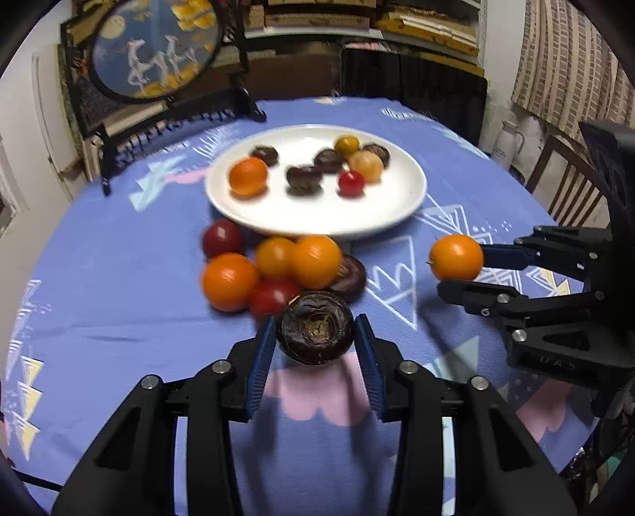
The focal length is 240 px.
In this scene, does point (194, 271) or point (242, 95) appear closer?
point (194, 271)

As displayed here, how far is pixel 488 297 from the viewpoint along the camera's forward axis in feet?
0.36

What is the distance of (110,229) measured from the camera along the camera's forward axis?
0.25 meters

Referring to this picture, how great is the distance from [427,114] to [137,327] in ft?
4.98

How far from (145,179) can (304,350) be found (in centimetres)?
41.1

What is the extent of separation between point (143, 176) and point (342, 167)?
1.156 feet

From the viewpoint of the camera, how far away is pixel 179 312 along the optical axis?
0.18 m

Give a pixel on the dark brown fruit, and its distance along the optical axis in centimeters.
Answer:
[316, 332], 11.7 centimeters

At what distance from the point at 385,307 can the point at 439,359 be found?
59 mm

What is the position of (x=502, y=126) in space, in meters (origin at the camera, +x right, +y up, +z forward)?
(1.143, 0.815, 0.974)

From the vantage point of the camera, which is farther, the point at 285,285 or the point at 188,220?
the point at 188,220

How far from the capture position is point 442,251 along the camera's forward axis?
140 millimetres

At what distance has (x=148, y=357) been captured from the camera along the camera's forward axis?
14.8 cm

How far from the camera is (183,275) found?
7.93 inches

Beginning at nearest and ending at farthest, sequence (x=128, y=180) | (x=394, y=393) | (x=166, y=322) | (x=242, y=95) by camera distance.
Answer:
1. (x=394, y=393)
2. (x=166, y=322)
3. (x=128, y=180)
4. (x=242, y=95)

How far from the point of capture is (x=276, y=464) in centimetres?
10.6

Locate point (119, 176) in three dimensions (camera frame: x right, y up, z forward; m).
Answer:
(-0.407, 0.177, 0.368)

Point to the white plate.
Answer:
(409,199)

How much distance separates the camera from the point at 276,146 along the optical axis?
0.34 metres
